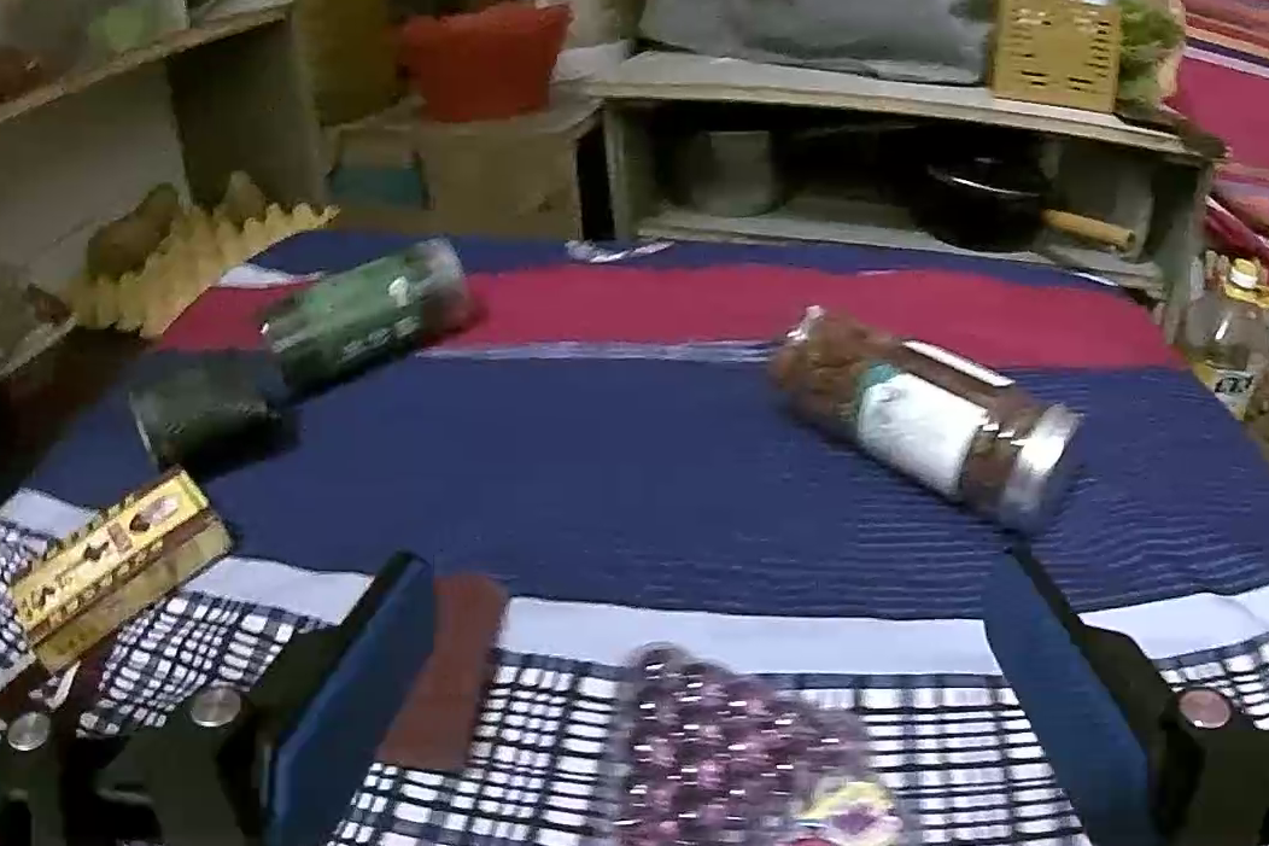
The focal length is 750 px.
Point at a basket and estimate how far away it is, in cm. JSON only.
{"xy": [1054, 51], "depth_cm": 74.1}
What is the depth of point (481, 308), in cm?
47.4
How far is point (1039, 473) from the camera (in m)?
0.27
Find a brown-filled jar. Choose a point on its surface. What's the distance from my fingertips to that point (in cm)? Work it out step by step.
Where the fingertips would meet: at (713, 550), depth ≈ 12.9 cm
Brown-filled jar: at (954, 426), depth ≈ 29.4 cm
Forward = object depth - fingertip depth = 29.4 - 12.9 = 16.5 cm
Right of the fingertips ≈ 10.1 cm
Down from the fingertips ≈ -0.3 cm
Straight-line distance = √(forward² + right² + down²) = √(16.5² + 10.1² + (-0.3)²) = 19.3 cm
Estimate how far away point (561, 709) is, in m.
0.23
